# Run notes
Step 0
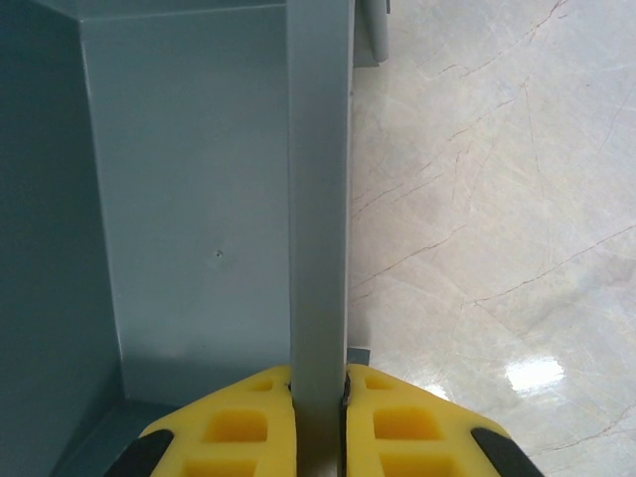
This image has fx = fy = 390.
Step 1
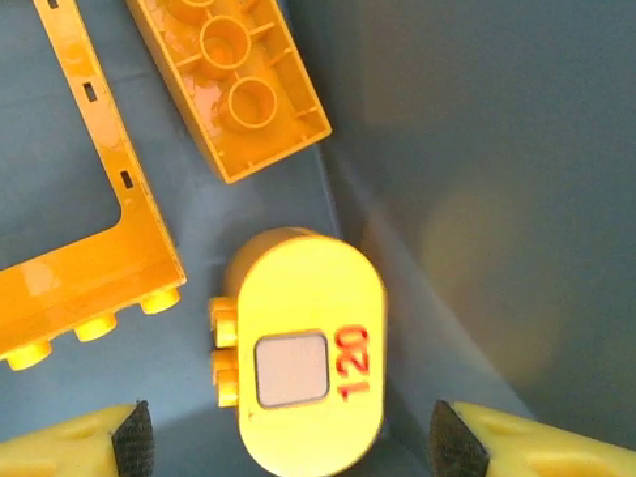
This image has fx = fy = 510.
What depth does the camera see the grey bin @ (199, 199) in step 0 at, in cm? Around 19.0 cm.
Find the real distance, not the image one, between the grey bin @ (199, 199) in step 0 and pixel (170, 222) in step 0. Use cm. They're about 2.0 cm apart.
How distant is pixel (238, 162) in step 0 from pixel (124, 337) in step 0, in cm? 11.7 cm
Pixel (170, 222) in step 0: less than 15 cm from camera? No
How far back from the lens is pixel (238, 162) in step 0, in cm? It's about 18.4 cm away.
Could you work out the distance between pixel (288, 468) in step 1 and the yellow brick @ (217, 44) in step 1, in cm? I'd say 11.2 cm.
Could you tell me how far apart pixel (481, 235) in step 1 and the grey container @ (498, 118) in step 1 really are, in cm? They're about 2.4 cm apart.
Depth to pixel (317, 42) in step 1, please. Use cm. Around 13.6 cm.
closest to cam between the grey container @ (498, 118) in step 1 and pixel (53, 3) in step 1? I'd say the grey container @ (498, 118) in step 1.
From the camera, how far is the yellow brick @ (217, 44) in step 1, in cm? About 13.3 cm.
